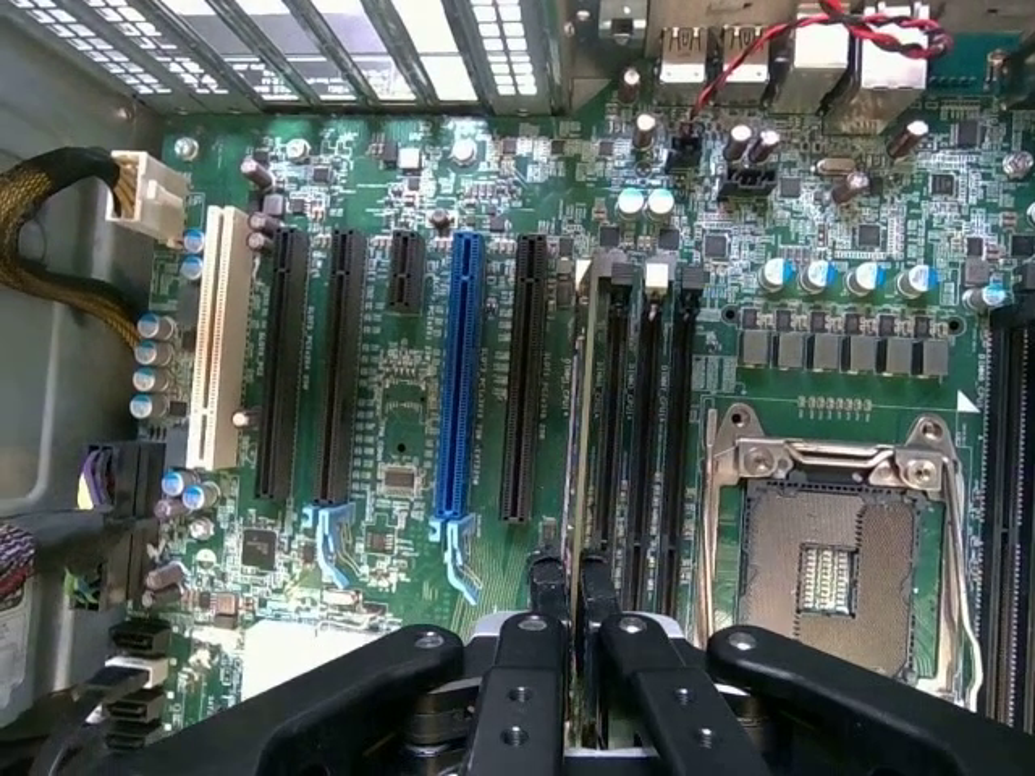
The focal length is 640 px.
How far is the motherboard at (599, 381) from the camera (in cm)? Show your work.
Physical span: about 27.2 cm
Edge pixels: (142, 393), (992, 371)
Apparent span = sqrt((992 - 142)^2 + (393 - 371)^2) = 850 px
Distance from the camera = focal length * physical span / apparent span = 640 * 27.2 / 850 = 20.5 cm
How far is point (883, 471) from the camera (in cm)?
19.0
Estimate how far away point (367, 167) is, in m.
0.216
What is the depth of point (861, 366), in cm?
18.8
